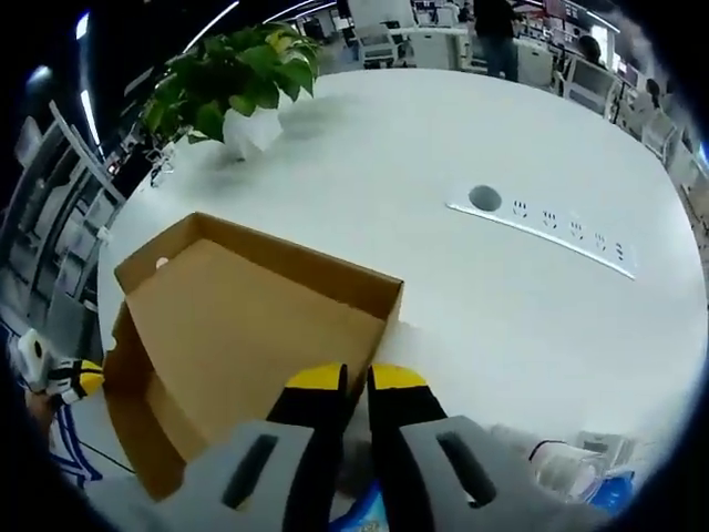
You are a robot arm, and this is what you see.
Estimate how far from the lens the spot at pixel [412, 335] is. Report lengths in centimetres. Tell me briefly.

Close to 18.7 cm.

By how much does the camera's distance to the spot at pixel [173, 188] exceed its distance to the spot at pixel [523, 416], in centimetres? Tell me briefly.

40.9 cm farther.

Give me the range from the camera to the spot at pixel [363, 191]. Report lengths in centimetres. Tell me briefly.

It's about 28.7 cm away.

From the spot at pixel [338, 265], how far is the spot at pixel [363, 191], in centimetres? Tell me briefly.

That's roughly 15.1 cm.

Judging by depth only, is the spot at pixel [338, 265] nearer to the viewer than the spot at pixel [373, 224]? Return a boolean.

true

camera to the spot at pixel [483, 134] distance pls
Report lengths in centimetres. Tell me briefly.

The spot at pixel [483, 134] sits about 29.9 cm away.

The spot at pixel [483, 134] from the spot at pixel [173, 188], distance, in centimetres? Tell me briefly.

About 80.6 cm apart.

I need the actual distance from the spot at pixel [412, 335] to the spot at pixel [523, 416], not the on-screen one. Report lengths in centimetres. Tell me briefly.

Roughly 12.8 cm.

